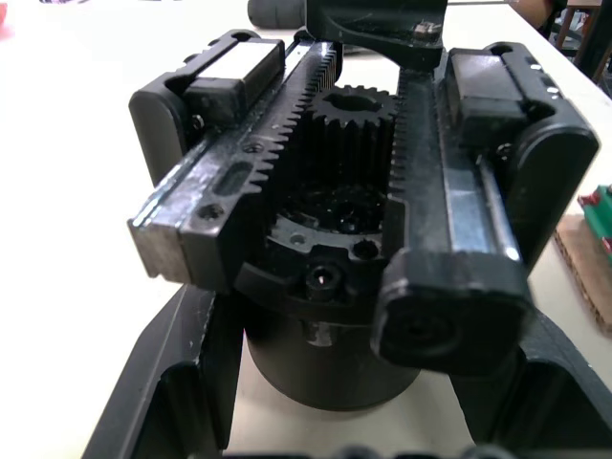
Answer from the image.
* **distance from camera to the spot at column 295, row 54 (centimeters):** 8.1
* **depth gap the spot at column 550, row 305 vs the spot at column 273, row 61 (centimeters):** 4.8
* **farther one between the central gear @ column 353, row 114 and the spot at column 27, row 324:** spot at column 27, row 324
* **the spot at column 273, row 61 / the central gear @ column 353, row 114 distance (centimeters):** 1.8
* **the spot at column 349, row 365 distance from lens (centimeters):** 7.3
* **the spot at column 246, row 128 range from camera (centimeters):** 6.0
